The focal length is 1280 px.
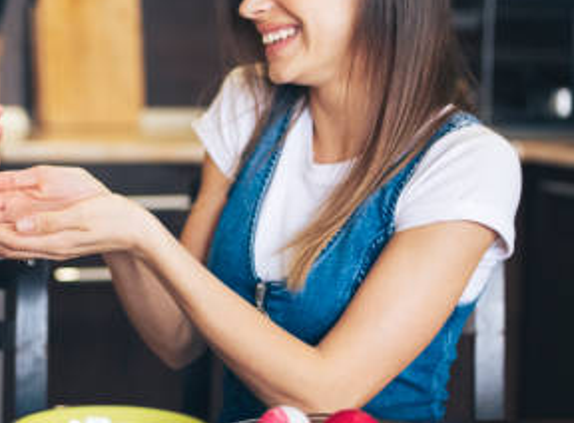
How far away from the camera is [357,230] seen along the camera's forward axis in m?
1.48

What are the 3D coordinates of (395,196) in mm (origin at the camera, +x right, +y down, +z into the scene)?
(125, -17, 1478)

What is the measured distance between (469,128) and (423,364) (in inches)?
11.1

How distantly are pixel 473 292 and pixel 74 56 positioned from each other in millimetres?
1875

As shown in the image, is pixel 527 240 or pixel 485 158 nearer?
pixel 485 158

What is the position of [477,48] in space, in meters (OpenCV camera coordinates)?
(0.55, -0.47, 3.71)

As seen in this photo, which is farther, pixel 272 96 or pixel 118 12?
pixel 118 12

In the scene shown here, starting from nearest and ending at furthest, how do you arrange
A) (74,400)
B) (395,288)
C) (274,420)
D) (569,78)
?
(274,420), (395,288), (74,400), (569,78)

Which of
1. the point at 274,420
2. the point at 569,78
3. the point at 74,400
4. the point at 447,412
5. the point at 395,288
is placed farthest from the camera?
the point at 569,78

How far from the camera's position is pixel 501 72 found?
3762 mm

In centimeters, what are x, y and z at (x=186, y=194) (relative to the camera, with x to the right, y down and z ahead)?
(-22, -4, 282)

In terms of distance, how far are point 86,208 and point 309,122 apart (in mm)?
499

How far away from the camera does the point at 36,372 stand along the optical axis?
1.36 m

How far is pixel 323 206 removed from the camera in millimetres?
1561

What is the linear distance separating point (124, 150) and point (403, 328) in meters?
1.55

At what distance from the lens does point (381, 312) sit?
1326 mm

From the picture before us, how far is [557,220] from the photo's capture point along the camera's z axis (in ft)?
9.99

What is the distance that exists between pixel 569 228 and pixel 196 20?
3.84 ft

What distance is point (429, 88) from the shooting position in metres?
1.55

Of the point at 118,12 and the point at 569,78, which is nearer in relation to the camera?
the point at 118,12

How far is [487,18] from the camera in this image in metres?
3.39

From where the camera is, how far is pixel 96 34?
10.5 feet

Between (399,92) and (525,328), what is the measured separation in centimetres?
180
